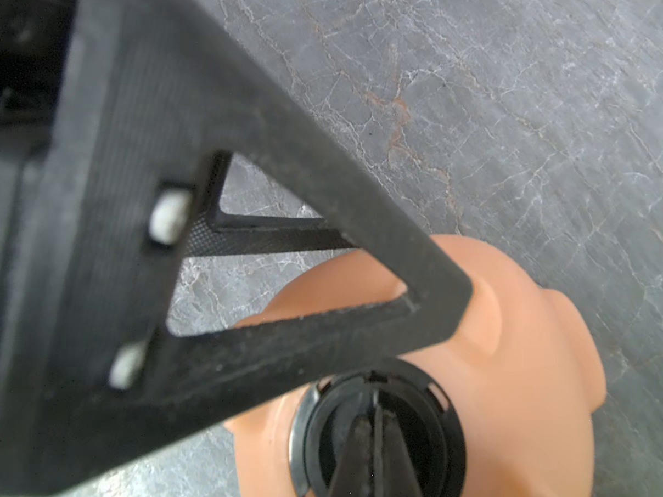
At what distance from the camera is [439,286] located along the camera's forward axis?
0.078 metres

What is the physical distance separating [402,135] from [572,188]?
0.107 meters

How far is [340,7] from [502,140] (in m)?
0.130

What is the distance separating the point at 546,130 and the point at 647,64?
95 millimetres

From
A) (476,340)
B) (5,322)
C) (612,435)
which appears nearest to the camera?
(5,322)

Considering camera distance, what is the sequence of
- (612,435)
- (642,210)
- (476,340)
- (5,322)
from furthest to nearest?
1. (642,210)
2. (612,435)
3. (476,340)
4. (5,322)

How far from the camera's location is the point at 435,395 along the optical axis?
0.093m

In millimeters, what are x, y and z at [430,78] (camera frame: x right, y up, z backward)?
(62, 99, -219)

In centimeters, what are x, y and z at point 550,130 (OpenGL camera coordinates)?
(13.8, 6.9, -21.2)

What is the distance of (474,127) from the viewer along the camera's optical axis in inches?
8.38

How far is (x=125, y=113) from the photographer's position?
4.3 cm

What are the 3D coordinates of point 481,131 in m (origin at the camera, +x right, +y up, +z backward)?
(0.092, 0.067, -0.212)

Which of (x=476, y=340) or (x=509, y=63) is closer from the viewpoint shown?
(x=476, y=340)

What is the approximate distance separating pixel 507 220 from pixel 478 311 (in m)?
0.135

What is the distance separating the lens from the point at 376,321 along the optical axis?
76 mm

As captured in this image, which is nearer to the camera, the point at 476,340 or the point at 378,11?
the point at 476,340

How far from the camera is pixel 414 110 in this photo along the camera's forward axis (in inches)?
8.46

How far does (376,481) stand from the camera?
0.242 feet

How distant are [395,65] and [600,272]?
16.7cm

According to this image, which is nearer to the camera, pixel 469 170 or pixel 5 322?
pixel 5 322

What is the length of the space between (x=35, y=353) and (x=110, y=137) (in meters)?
0.026

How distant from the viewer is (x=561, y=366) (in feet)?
0.313

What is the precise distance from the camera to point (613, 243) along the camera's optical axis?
0.654 ft
